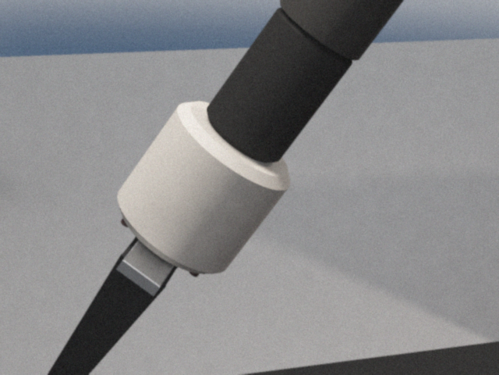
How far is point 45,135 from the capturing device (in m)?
3.82

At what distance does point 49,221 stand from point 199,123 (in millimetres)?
2700

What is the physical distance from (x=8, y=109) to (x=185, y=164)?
3721 mm

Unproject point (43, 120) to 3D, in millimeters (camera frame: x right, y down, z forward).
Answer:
(-751, -243, 3974)

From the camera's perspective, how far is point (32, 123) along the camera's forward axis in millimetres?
3944

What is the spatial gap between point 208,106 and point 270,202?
2.02 inches

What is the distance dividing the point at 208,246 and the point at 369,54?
15.360 feet

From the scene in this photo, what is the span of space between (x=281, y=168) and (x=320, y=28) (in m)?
0.07

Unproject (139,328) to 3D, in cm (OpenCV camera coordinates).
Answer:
(-25.8, 33.0, 255.4)

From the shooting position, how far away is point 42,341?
2478mm

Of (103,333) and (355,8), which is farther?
(103,333)

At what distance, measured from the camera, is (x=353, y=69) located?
15.829ft

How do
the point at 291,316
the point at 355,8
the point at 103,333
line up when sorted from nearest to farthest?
the point at 355,8 < the point at 103,333 < the point at 291,316

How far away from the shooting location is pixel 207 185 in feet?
1.55

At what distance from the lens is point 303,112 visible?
475 millimetres

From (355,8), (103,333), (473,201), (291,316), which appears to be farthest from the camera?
(473,201)

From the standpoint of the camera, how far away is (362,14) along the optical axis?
1.491 feet

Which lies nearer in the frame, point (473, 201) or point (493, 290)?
point (493, 290)

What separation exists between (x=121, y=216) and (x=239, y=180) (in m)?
2.73

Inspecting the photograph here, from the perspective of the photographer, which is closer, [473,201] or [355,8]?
[355,8]

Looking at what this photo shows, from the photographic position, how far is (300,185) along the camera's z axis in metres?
3.46

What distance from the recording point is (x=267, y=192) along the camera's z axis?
48.0 centimetres

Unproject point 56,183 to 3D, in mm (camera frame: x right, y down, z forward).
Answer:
(-601, -13, 3399)
